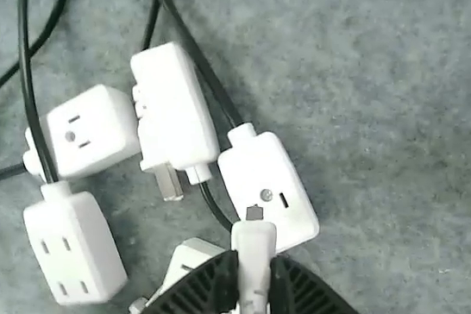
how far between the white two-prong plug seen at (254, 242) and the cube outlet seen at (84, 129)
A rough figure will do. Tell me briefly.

My estimate is 107 millimetres.

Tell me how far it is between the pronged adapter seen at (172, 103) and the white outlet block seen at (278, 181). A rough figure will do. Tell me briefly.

It's about 57 millimetres.

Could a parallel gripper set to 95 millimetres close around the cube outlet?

Yes.

